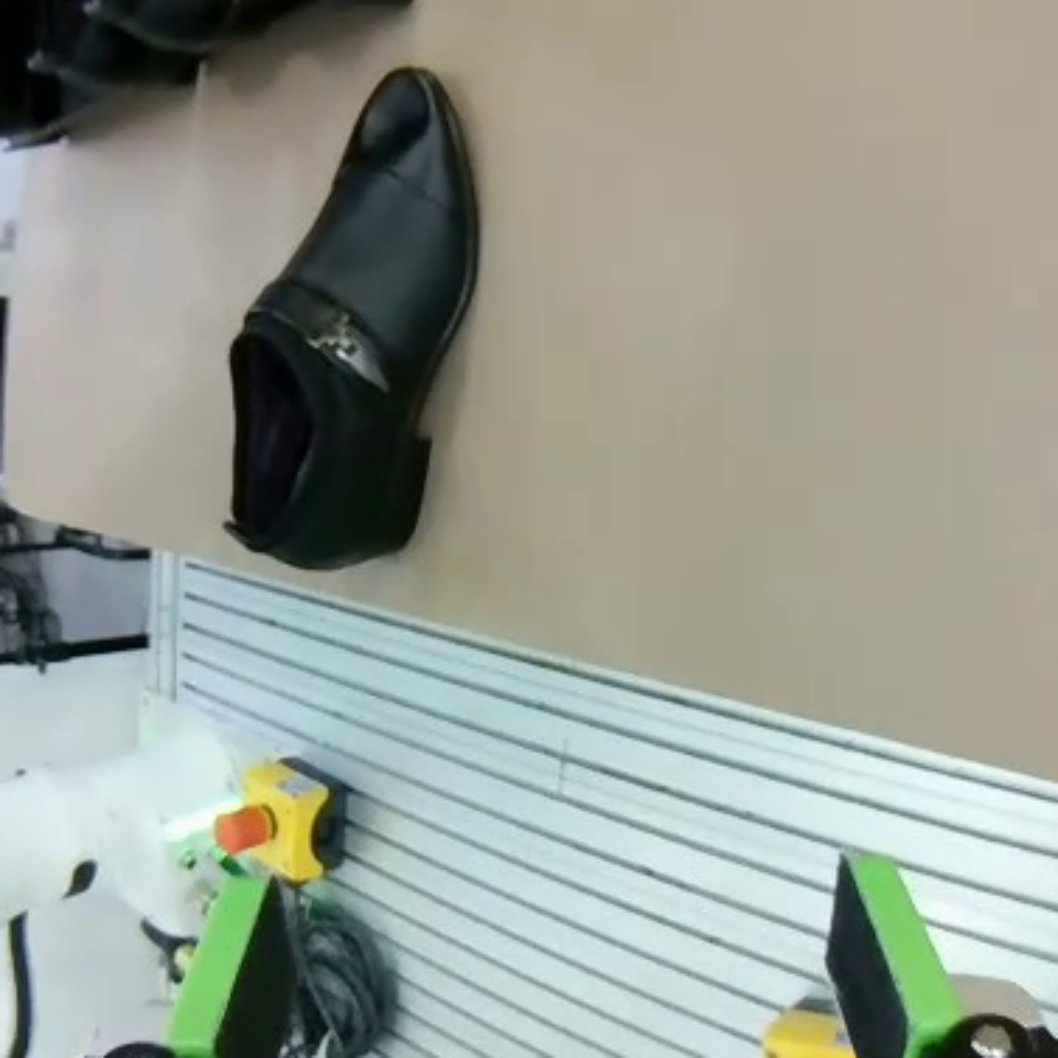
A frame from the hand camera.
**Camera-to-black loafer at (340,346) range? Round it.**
0.48 meters or so.

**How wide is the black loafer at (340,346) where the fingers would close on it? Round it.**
Close to 0.10 meters.

